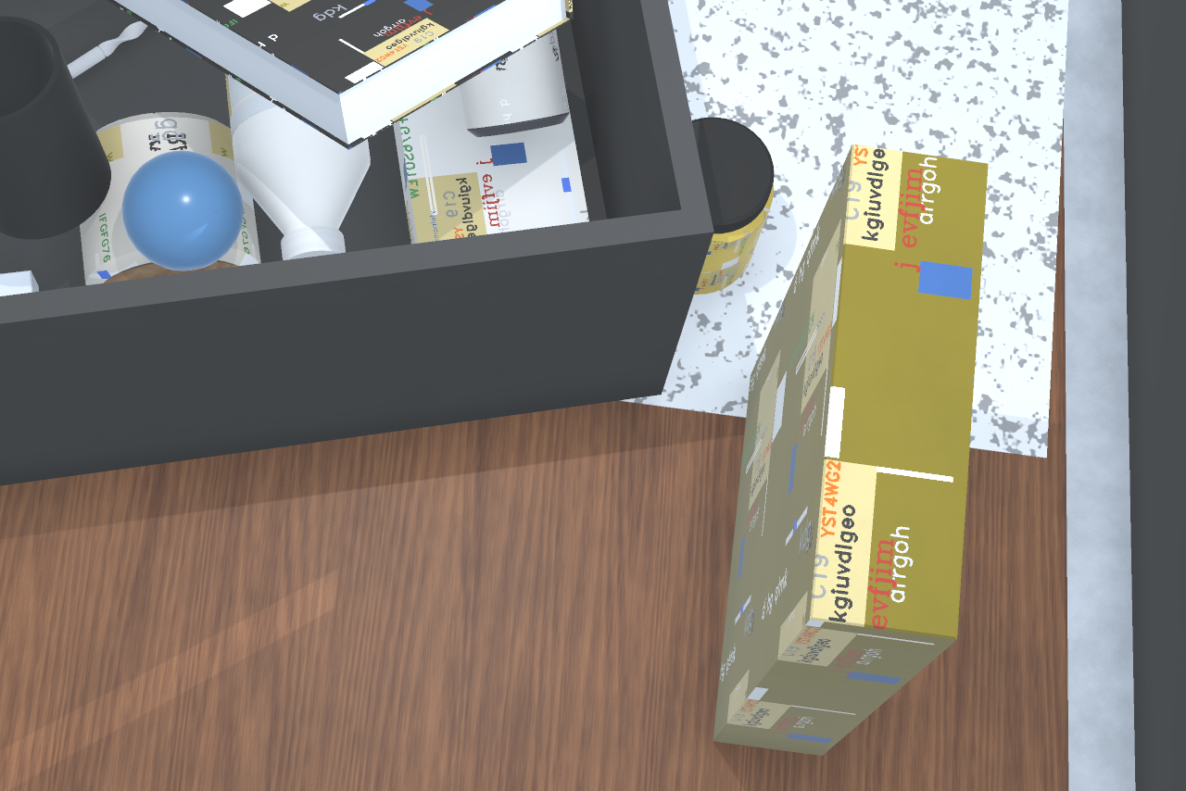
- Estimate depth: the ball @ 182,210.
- 95.5 centimeters.
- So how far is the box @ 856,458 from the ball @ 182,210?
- 35.1 centimeters.
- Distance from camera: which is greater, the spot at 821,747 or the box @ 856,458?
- The spot at 821,747.
